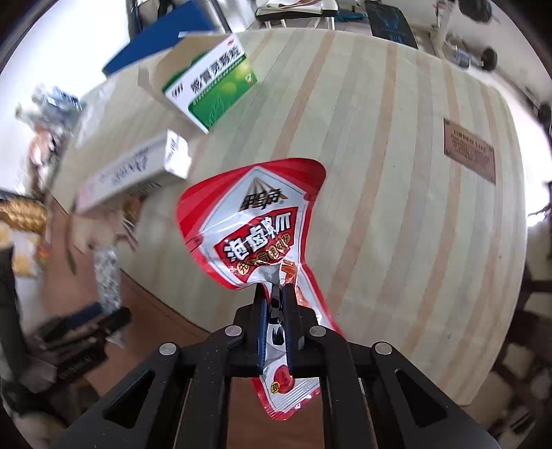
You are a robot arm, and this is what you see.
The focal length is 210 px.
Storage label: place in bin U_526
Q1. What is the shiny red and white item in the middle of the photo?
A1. A snack packet

Q2. what depth is the surface at (370, 234) at
A2. 0.185 metres

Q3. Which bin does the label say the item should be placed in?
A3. The item should be placed in bin U_526.

Q4. How far into the scene is the desk at pixel (397, 207), counting from the camera?
A4. 0.180 metres

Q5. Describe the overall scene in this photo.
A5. A black gripper reaches over a table with a striped wood-look surface, with a shiny packet at the middle of the view. Some boxes and other small items lie toward the left side of the table. Parts of a cluttered room can be seen around the edges.

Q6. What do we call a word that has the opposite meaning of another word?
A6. A word with the opposite meaning is called an antonym.

